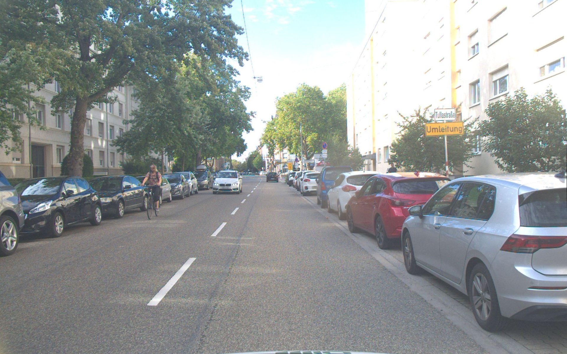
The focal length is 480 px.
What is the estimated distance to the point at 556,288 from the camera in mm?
3962

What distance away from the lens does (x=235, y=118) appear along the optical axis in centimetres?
6547

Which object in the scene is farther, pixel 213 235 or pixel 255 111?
pixel 255 111

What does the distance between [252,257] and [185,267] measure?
1495 millimetres

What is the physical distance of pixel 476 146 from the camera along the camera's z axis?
25.4 metres

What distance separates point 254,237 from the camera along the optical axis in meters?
11.3

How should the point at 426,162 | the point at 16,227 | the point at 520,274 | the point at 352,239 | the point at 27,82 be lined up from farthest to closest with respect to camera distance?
the point at 426,162
the point at 27,82
the point at 352,239
the point at 16,227
the point at 520,274

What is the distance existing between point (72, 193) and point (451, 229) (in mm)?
10225

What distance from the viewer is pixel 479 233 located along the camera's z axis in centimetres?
484

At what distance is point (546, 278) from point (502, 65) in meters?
22.8

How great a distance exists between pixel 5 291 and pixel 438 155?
74.0ft

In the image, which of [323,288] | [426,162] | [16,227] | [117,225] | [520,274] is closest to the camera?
[520,274]

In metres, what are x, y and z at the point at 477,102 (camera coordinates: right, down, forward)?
(11.19, -4.04, 28.13)

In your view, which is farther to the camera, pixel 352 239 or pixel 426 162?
pixel 426 162

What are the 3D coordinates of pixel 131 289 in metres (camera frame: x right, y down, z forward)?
(-2.05, 1.45, 6.25)

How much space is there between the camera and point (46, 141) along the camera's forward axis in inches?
1549

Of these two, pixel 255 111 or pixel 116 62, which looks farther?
pixel 255 111

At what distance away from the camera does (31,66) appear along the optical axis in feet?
55.3

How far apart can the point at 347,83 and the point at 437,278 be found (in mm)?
71463

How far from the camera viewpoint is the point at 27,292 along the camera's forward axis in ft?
20.0

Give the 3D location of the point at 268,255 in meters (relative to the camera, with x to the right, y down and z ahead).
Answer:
(-0.38, 1.46, 9.02)

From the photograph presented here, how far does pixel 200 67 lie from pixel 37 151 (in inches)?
756

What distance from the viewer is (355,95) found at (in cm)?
6634
